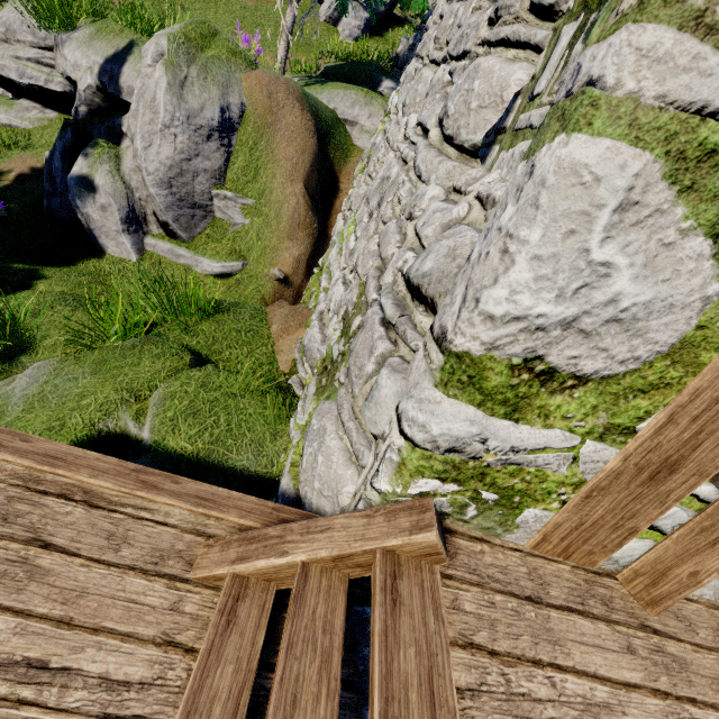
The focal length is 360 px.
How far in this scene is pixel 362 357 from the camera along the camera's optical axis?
7.21ft

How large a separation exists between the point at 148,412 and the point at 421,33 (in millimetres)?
13800

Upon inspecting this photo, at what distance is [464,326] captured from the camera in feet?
4.29

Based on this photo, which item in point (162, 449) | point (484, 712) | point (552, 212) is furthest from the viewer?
point (162, 449)

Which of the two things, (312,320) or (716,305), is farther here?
(312,320)

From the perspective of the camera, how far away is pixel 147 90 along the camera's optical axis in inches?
192

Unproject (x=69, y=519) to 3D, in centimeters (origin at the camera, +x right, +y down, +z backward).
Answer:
(-134, 74, -166)

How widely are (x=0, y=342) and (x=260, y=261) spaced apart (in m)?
3.24

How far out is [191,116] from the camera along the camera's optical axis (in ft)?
16.5

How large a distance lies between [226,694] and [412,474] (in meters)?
1.03

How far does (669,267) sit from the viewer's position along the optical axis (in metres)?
1.08

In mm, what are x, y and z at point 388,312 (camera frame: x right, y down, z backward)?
(156, -254, -1960)

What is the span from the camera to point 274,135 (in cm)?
563

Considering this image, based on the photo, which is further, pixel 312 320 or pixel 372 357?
pixel 312 320

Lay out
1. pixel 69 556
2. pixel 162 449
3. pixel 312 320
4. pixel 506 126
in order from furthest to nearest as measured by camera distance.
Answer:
pixel 312 320
pixel 162 449
pixel 506 126
pixel 69 556

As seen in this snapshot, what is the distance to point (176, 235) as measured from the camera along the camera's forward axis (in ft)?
18.4

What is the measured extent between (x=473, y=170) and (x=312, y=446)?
2.22 meters

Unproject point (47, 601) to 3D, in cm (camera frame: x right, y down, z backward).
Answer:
(-122, 95, -140)

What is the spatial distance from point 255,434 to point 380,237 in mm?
2092

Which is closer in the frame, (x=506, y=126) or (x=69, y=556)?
(x=69, y=556)

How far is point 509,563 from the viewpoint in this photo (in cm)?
166

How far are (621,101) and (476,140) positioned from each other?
1.72m

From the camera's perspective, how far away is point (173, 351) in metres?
3.71
